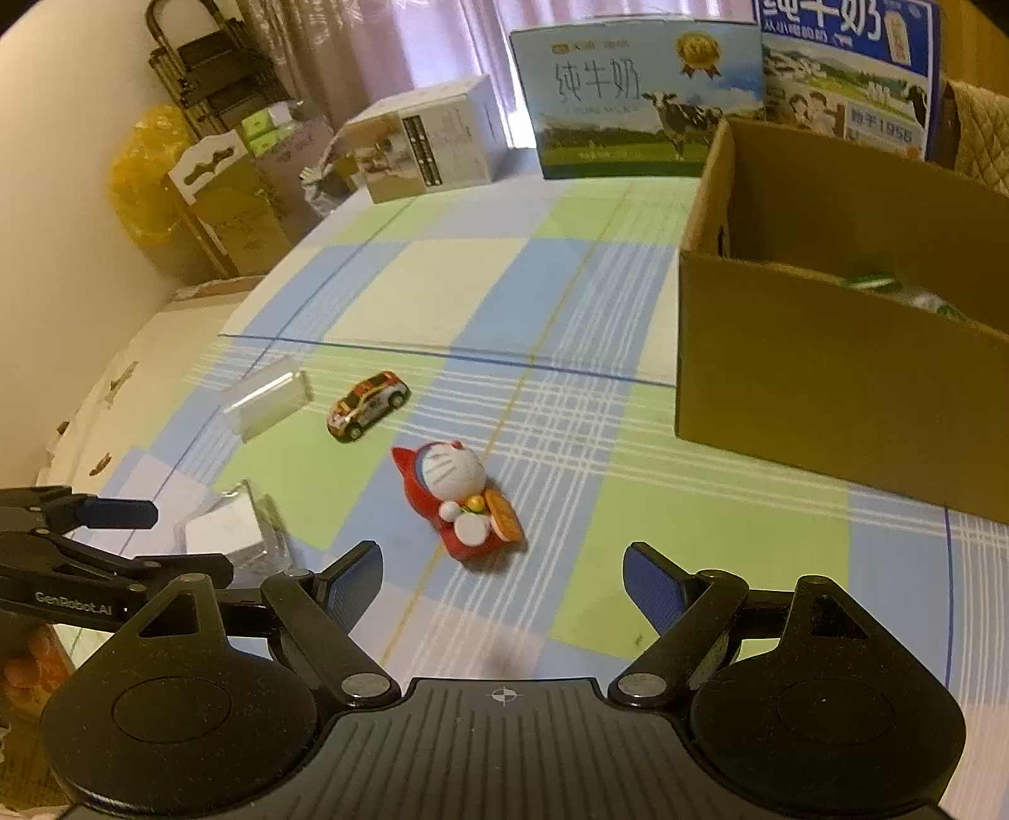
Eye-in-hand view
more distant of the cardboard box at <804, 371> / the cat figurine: the cat figurine
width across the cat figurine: 4 centimeters
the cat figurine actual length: 7 centimeters
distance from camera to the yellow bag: 107 centimeters
